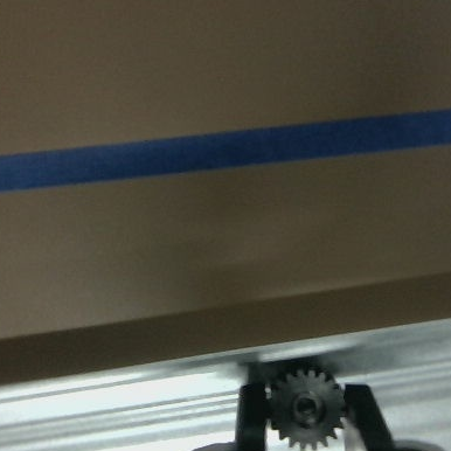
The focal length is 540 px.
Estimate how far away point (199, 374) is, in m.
0.153
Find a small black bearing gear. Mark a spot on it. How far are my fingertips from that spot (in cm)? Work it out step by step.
Where the fingertips would meet: at (305, 420), depth ~ 16.0 cm
Small black bearing gear: at (307, 404), depth ~ 14.6 cm
Ahead = object depth - fingertip depth = 14.6 - 16.0 = -1.4 cm
Right of the fingertips ~ 0.0 cm
Down from the fingertips ~ -0.9 cm
Straight-line distance = sqrt(ahead**2 + right**2 + down**2) = sqrt((-1.4)**2 + 0.0**2 + (-0.9)**2) = 1.7 cm
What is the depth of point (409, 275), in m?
0.157
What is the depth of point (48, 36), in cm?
14.9
